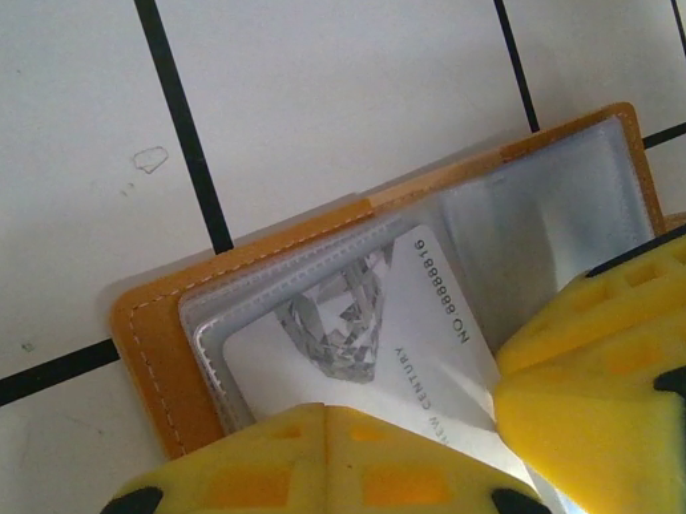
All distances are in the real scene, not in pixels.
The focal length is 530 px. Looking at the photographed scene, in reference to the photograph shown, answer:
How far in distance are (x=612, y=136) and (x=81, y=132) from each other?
14.8 centimetres

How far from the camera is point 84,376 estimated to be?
3.33 inches

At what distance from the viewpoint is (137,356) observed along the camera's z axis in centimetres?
8.7

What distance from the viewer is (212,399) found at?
92 millimetres

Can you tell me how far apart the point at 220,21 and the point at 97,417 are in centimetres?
7.7

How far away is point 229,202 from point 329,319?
30mm

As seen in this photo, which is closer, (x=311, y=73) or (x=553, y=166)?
(x=311, y=73)

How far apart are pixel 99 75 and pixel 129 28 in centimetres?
1.1

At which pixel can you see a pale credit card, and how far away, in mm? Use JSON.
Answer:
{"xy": [380, 332], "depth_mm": 107}

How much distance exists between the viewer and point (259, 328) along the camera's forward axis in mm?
94

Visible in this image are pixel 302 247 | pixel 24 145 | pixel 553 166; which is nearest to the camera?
pixel 24 145

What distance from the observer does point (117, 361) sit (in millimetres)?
87

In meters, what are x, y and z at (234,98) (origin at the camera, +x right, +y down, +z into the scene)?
(-0.022, -0.031, 0.102)

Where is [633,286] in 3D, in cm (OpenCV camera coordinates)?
(6.6, 0.7, 12.4)

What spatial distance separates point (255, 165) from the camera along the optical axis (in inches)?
4.09

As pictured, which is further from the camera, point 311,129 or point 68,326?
point 311,129

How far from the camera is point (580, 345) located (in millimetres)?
116

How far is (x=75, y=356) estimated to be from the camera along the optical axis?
0.276 ft
